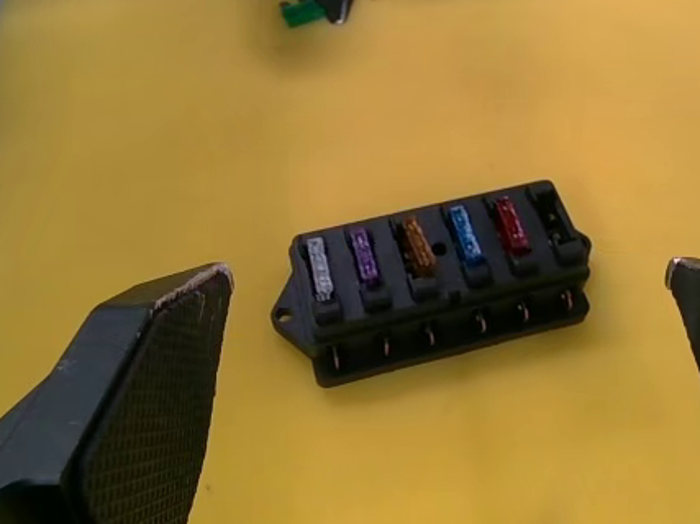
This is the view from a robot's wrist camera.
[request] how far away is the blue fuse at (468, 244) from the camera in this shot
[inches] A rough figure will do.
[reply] roughly 8 inches
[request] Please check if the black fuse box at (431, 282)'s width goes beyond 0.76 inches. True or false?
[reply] true
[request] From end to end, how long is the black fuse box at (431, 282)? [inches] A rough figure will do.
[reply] roughly 4 inches
